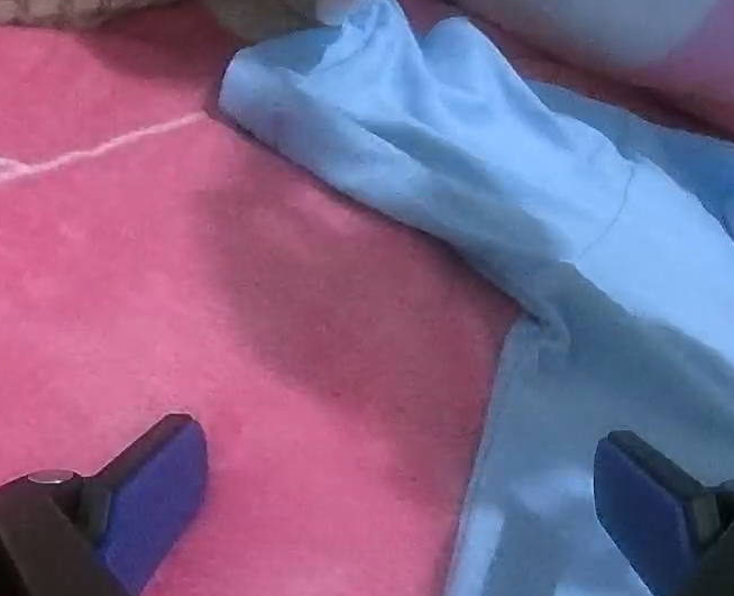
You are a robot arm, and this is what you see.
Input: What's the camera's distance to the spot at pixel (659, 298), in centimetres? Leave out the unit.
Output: 26.3
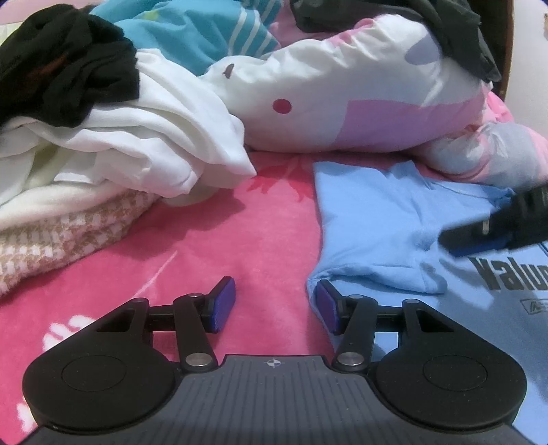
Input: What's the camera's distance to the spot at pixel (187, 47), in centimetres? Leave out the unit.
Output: 28.6
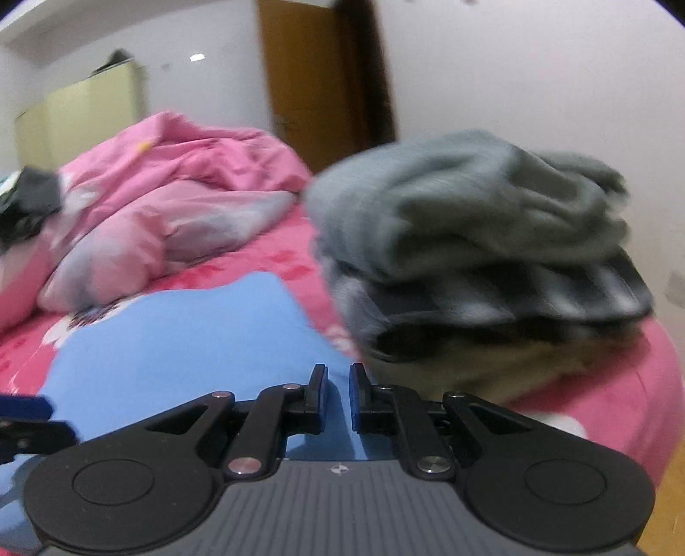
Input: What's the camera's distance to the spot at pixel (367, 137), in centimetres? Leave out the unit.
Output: 241.0
